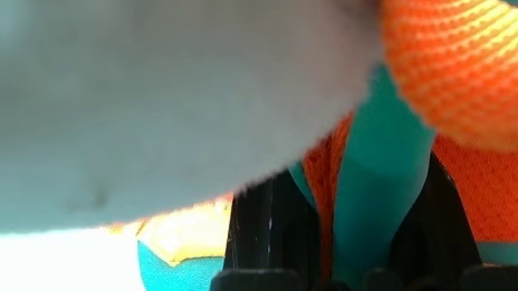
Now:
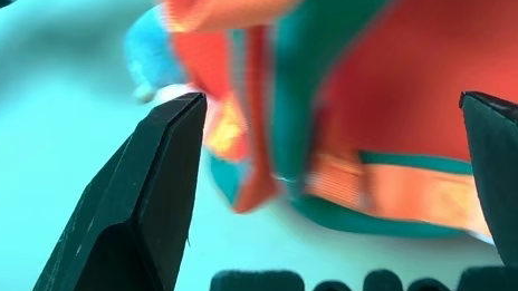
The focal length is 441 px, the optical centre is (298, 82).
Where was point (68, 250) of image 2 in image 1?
on the gripper
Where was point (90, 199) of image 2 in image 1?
on the gripper
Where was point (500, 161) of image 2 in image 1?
on the gripper
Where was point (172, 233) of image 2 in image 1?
on the gripper
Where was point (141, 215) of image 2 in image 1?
on the gripper
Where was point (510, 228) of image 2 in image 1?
on the gripper
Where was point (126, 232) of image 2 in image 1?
on the gripper
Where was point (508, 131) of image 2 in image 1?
on the gripper
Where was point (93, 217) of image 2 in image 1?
on the gripper
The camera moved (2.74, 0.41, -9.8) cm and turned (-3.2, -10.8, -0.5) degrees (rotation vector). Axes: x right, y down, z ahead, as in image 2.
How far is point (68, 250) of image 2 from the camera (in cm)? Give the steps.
Match in image 1: it moves with the camera, so can't triangulate
Depth ≈ 7.4 cm
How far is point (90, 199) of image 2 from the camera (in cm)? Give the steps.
Match in image 1: it moves with the camera, so can't triangulate
Depth ≈ 8.4 cm
